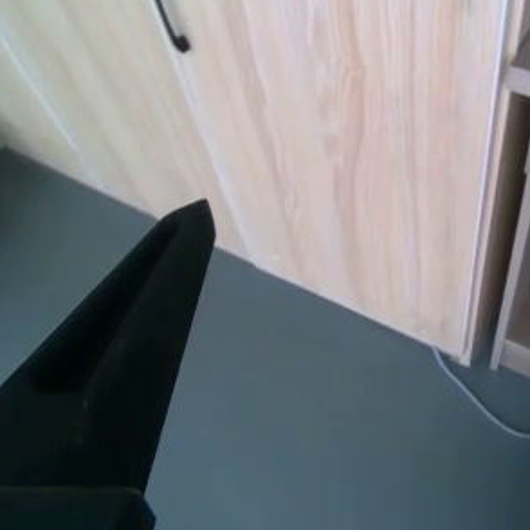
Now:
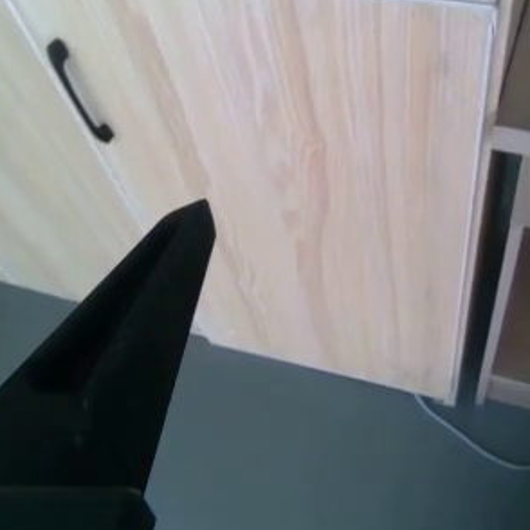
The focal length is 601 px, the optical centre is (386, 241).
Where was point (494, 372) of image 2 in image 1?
[509, 337]
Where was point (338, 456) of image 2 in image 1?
[352, 391]
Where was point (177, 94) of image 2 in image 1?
[244, 12]
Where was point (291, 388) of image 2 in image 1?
[321, 324]
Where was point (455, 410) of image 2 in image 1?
[469, 371]
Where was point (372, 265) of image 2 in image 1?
[398, 201]
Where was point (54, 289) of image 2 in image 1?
[133, 199]
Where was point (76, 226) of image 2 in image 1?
[153, 135]
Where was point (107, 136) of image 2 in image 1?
[184, 47]
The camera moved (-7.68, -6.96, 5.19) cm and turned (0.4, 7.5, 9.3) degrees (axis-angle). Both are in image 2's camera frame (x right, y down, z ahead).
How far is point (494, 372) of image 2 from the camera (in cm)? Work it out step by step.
Same point in image 1: (509, 337)
Lens distortion: small
Without the rotation = (509, 337) rotated by (-0.4, -7.5, -9.3) degrees = (443, 325)
Disparity in x = 443 - 494 = -51 px
Pixels from centre = 443 - 386 = 57 px
Depth = (focal length * move right - pixels from centre * move ahead) / disparity = (601 * (-7.68) - 57 * 5.19) / (-51) = (-4615.68 - 295.83) / (-51) = -4911.51 / (-51) = 96.3 cm
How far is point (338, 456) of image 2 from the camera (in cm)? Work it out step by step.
Same point in image 1: (352, 391)
Lens distortion: small
Without the rotation = (352, 391) rotated by (-0.4, -7.5, -9.3) degrees = (298, 408)
Disparity in y = 408 - 456 = -48 px
Pixels from centre = 408 - 241 = 167 px
Depth = (focal length * move down - pixels from centre * move ahead) / disparity = (601 * (-6.96) - 167 * 5.19) / (-48) = (-4182.96 - 866.73) / (-48) = -5049.69 / (-48) = 105.2 cm
